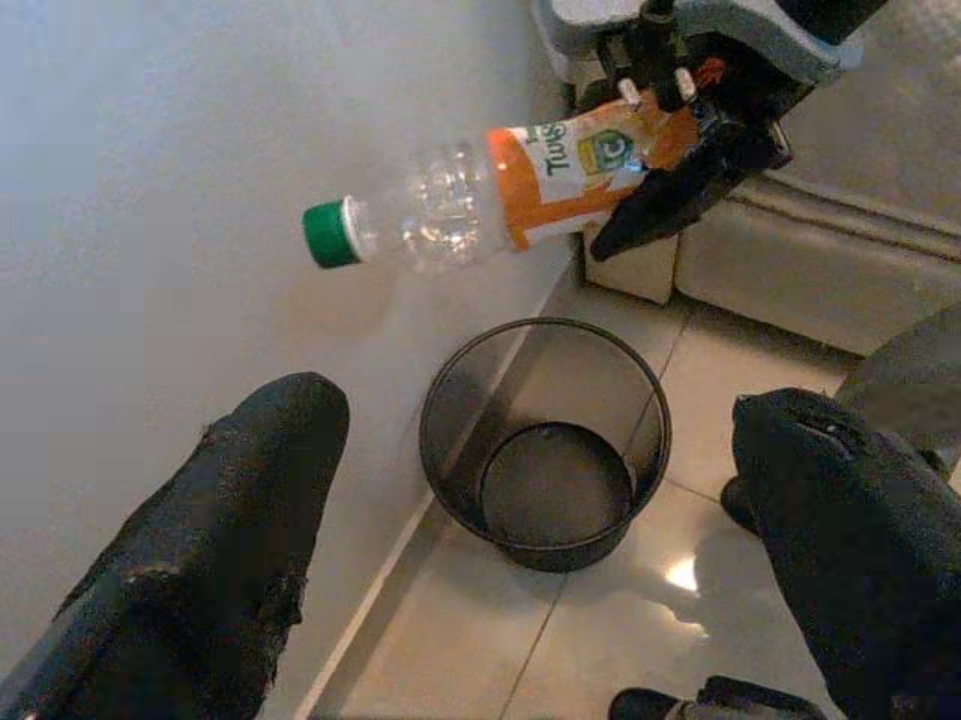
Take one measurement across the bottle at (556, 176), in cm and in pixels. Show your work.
True size: about 16.7 cm
Edge pixels: (308, 241), (692, 142)
Size in the image = sqrt((692 - 308)^2 + (241 - 142)^2) = 397 px
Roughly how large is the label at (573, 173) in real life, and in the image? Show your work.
True size: about 7.8 cm
Edge pixels: (500, 192), (692, 144)
Size in the image = sqrt((692 - 500)^2 + (192 - 144)^2) = 198 px
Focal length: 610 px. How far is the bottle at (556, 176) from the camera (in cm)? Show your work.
Depth = focal length * true size / size in the image = 610 * 16.7 / 397 = 25.7 cm
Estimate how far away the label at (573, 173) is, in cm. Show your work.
Depth = focal length * true size / size in the image = 610 * 7.8 / 198 = 24.0 cm
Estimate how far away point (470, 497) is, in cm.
78.0
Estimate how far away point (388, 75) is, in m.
0.414
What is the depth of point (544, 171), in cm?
25.2
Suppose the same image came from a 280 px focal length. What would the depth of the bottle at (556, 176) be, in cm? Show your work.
Depth = focal length * true size / size in the image = 280 * 16.7 / 397 = 11.8 cm
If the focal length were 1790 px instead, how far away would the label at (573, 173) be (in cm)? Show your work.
Depth = focal length * true size / size in the image = 1790 * 7.8 / 198 = 70.5 cm
